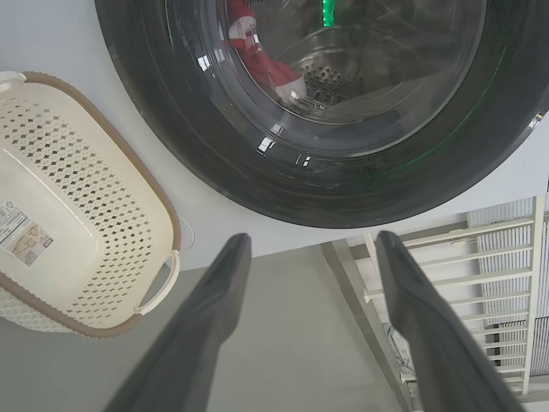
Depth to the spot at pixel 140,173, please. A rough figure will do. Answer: ~50 centimeters.
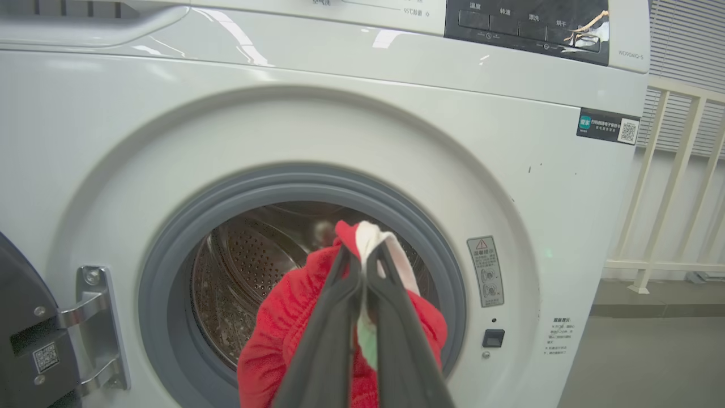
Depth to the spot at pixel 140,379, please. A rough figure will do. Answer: ~28 centimeters.
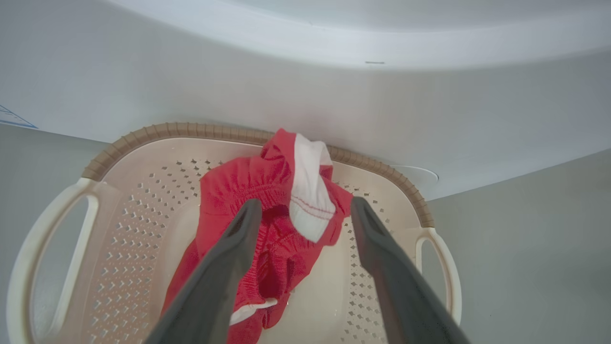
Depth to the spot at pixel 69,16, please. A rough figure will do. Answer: ~12 centimeters.
